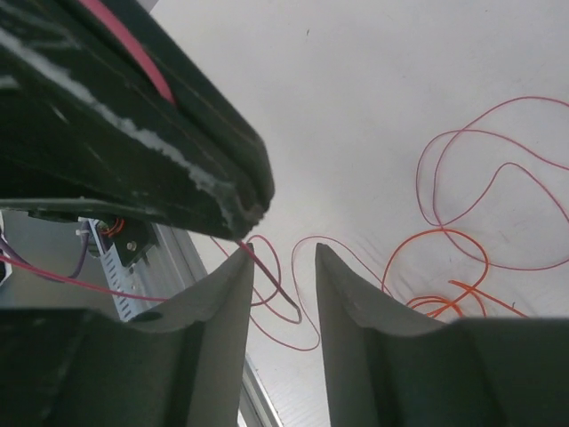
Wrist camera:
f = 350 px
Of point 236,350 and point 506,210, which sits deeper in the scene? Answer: point 506,210
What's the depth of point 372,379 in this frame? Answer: approx. 6 centimeters
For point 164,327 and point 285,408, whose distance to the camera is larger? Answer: point 285,408
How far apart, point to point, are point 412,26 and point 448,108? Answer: approx. 10 centimeters
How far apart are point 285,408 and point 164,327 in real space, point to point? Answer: approx. 32 centimeters
